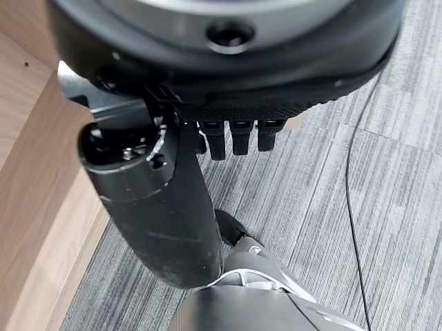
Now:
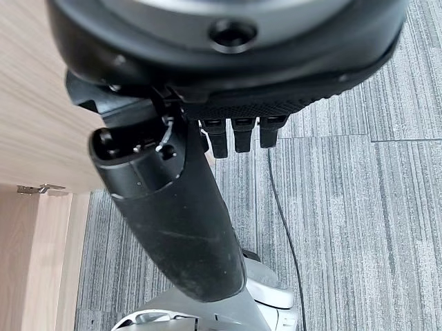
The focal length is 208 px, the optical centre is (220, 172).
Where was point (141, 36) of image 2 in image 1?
on the gripper
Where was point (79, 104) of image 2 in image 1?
on the gripper
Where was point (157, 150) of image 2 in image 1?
moved
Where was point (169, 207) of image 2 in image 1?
on the gripper
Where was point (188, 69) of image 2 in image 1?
on the gripper
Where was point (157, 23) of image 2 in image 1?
on the gripper
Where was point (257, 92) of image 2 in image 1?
on the gripper
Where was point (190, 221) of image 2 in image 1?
on the gripper
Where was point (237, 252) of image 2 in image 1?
on the gripper
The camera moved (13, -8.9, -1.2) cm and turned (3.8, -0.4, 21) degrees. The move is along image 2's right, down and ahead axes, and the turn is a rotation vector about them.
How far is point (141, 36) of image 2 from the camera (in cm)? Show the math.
In image 1: it moves with the camera, so can't triangulate
Depth by eye: about 4.2 cm
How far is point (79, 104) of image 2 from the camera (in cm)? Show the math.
In image 1: it moves with the camera, so can't triangulate
Depth by eye: about 5.9 cm
